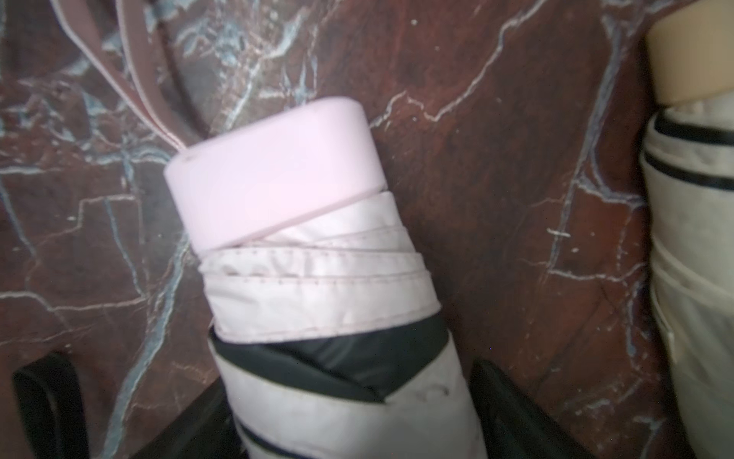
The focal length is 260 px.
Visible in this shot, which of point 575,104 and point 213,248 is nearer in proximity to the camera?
point 213,248

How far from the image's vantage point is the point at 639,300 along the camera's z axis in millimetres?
105

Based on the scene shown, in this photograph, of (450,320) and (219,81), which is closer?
(219,81)

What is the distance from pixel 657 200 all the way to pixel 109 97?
178mm

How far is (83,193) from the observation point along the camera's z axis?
8.4cm

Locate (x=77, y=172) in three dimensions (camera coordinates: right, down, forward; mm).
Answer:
(-91, -16, 83)

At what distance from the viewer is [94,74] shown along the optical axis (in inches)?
3.03

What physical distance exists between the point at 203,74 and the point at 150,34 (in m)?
0.02

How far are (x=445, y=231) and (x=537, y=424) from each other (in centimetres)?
5.5

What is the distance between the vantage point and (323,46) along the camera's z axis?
0.258ft

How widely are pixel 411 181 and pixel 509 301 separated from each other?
0.06 metres

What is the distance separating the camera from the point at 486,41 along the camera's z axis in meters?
0.08

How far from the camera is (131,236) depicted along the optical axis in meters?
0.09

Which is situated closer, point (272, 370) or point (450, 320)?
point (272, 370)

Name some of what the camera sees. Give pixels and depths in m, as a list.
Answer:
- pink umbrella [318, 285]: 0.059 m

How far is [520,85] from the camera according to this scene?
84 mm

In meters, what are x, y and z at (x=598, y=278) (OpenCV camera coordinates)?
(0.094, 0.019, 0.101)

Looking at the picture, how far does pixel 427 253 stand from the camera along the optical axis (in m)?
0.10
